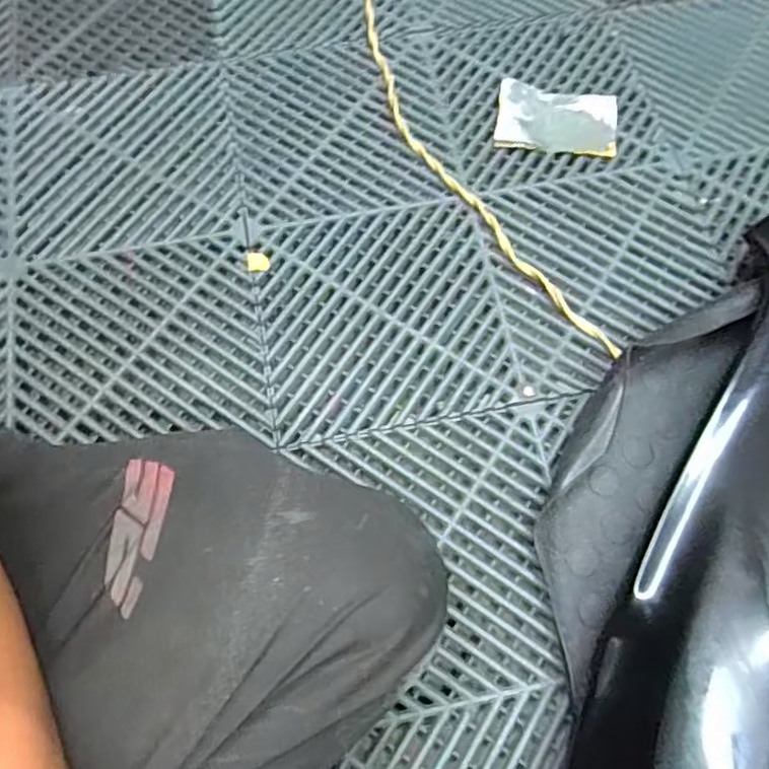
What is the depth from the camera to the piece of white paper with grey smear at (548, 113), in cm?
60.7
